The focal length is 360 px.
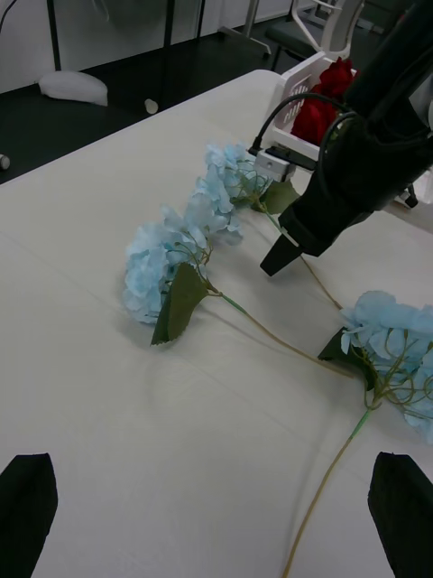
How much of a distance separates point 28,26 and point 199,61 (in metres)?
1.47

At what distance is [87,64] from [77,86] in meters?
0.38

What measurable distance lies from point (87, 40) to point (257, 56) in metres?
1.75

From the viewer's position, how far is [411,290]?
524 mm

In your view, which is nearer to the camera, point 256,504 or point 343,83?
point 256,504

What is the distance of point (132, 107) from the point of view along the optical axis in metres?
2.19

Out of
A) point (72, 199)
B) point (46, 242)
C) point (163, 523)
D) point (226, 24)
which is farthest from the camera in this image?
point (226, 24)

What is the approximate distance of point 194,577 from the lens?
0.26 meters

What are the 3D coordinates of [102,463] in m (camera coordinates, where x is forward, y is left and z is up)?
(0.297, 0.095, -0.148)

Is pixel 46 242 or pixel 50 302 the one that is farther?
pixel 46 242

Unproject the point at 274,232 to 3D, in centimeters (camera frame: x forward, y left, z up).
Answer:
(54.0, -9.1, 8.7)

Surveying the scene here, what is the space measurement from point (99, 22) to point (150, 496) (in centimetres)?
274.5

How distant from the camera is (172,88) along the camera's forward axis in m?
2.49

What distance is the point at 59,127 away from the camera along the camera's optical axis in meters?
1.89

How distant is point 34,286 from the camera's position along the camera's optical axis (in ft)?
1.28

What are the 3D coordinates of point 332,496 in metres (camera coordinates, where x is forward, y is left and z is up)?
(0.319, -0.107, -0.189)

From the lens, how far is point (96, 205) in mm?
495

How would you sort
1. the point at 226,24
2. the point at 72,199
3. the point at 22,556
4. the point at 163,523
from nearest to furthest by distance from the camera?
the point at 22,556 → the point at 163,523 → the point at 72,199 → the point at 226,24

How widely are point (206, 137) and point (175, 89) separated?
215.0 cm

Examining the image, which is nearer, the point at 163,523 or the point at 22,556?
the point at 22,556

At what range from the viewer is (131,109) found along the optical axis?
216.8 cm

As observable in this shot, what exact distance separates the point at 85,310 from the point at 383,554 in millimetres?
362

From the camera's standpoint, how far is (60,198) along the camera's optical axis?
0.49 metres
